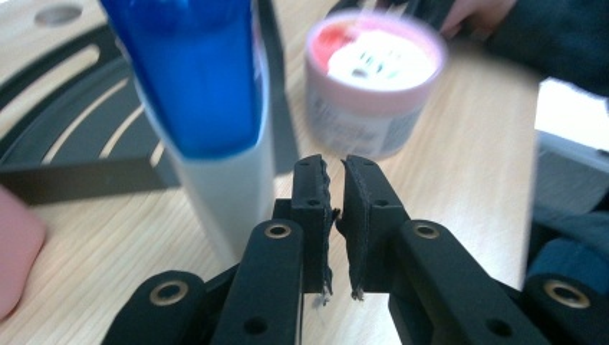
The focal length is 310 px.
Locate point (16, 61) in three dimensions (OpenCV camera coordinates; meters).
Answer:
(-0.286, -0.111, 0.308)

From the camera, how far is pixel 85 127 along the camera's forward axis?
0.840 feet

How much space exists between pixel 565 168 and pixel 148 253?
1.424 m

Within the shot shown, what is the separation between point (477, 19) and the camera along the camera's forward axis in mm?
304

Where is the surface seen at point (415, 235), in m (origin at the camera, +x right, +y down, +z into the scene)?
(0.025, 0.014, 0.070)

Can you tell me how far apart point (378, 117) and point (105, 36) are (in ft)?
0.856

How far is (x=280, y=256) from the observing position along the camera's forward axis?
64 mm

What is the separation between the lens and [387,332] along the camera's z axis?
0.174 m

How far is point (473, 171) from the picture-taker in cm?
24.4

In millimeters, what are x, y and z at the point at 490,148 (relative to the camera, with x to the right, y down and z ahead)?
(155, -20, 259)

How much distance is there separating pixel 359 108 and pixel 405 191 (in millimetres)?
73

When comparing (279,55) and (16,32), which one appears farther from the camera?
(16,32)

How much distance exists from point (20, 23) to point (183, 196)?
1.052 ft

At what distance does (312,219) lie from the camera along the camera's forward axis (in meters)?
0.078

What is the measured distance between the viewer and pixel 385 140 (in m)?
0.226

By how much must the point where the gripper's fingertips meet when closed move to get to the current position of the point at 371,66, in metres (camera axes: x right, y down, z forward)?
(0.034, -0.077, 0.089)

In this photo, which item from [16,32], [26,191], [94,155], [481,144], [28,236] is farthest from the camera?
[16,32]

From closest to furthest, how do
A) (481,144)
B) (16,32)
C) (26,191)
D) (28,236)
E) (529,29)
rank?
(28,236), (26,191), (481,144), (529,29), (16,32)

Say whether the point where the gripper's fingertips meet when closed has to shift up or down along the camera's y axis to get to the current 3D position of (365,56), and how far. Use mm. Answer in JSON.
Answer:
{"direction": "up", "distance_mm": 85}

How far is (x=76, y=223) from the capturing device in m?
0.206

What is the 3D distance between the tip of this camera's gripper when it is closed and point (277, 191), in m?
0.116

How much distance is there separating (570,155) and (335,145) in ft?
4.386

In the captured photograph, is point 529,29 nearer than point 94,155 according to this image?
No

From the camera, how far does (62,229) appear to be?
0.204 meters

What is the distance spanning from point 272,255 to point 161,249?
0.528 ft

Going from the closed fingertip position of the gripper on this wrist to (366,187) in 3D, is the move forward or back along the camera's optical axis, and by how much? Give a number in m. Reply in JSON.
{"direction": "back", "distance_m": 0.028}

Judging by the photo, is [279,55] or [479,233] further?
[279,55]
